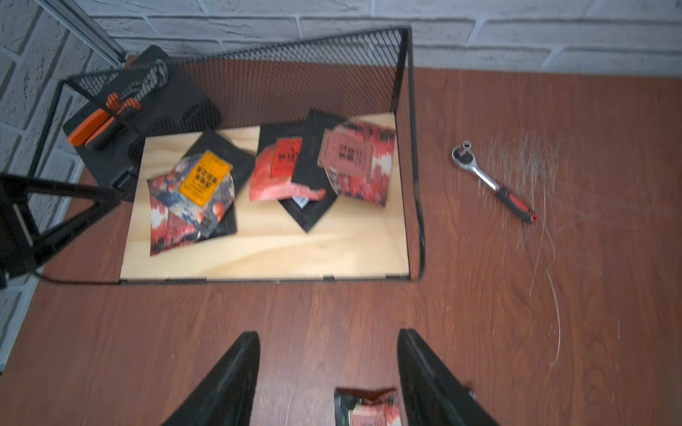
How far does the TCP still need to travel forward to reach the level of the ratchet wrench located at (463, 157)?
0.321 m
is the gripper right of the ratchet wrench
No
